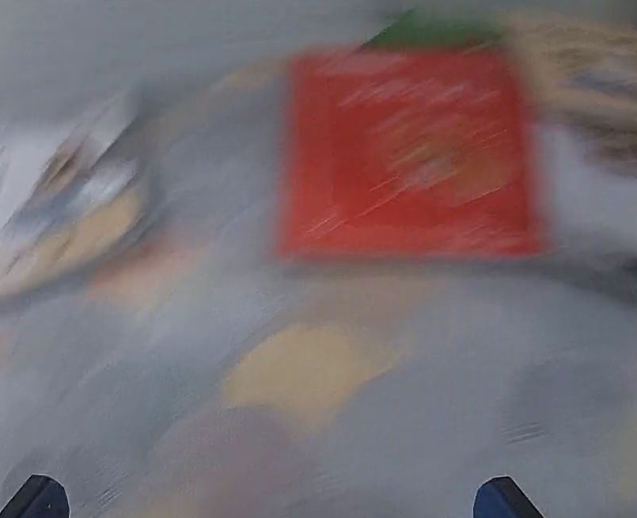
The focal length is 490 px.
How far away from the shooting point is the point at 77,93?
1.250ft

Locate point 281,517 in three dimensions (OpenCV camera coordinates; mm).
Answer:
(-11, 87, 148)

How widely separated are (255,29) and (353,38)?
0.090m

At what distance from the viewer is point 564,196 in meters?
0.242

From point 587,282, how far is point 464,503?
0.420ft

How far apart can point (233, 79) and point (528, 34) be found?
246 millimetres

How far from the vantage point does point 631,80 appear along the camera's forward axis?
0.280 metres

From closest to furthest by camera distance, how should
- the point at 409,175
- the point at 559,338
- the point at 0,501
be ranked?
1. the point at 0,501
2. the point at 559,338
3. the point at 409,175

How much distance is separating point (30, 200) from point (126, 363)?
157 millimetres

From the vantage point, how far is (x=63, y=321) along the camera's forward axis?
8.12 inches

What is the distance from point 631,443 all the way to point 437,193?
0.151 m

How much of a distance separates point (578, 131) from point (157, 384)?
11.01 inches

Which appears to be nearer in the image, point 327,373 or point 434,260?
point 327,373

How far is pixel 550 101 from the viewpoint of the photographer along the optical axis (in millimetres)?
264

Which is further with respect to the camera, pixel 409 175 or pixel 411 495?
pixel 409 175

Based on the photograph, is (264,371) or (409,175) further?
(409,175)

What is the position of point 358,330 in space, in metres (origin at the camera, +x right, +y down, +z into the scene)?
(0.017, 0.029, 0.200)

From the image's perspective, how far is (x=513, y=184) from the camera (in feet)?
0.820

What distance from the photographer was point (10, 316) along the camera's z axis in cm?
21.0

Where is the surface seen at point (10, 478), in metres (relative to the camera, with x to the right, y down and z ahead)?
(-0.124, 0.085, 0.153)

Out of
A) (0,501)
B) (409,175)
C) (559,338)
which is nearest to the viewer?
(0,501)

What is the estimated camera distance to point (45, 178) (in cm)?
28.8

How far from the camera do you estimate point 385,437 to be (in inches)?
6.60
